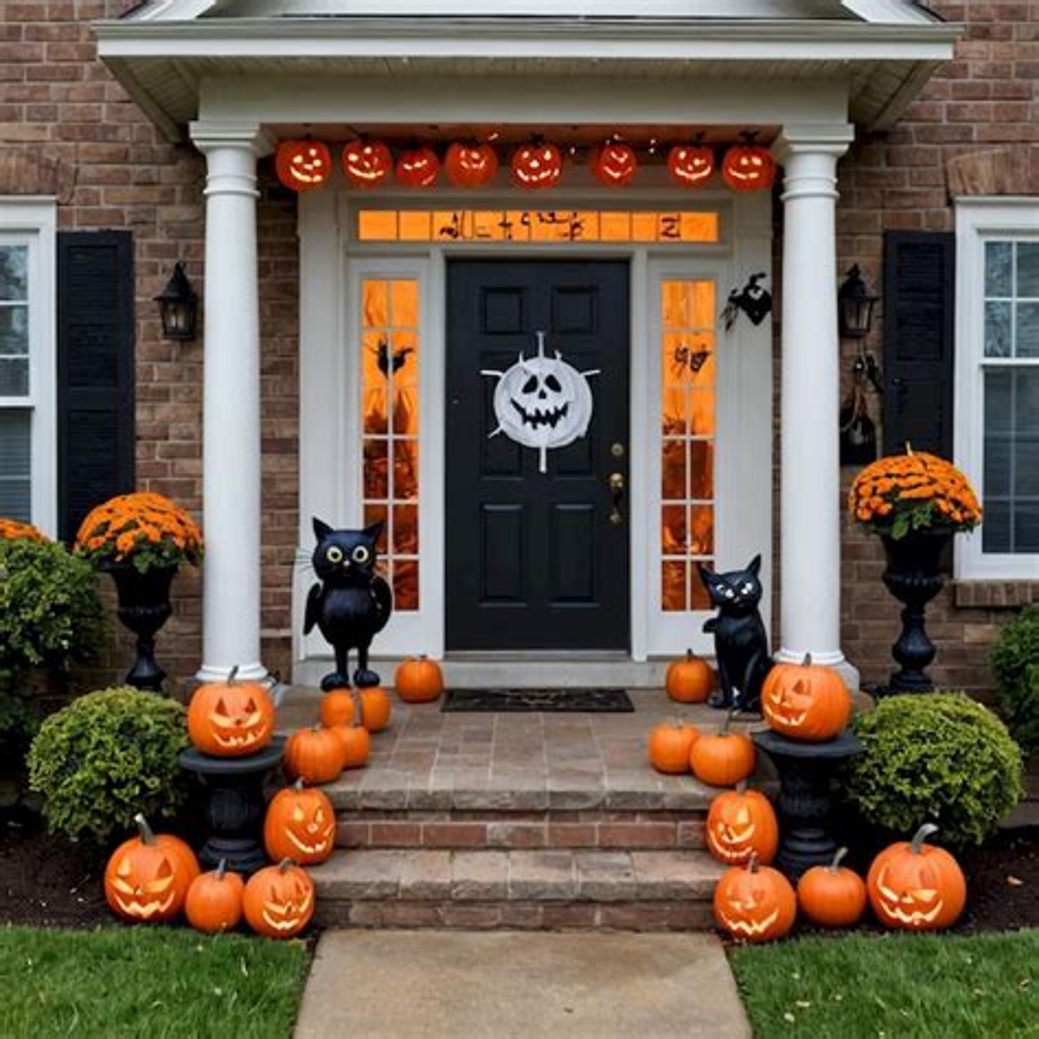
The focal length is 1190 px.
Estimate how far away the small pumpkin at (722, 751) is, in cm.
480.5
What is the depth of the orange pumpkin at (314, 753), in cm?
476.6
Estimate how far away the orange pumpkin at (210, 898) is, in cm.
430.1
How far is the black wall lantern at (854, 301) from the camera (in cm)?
605.1
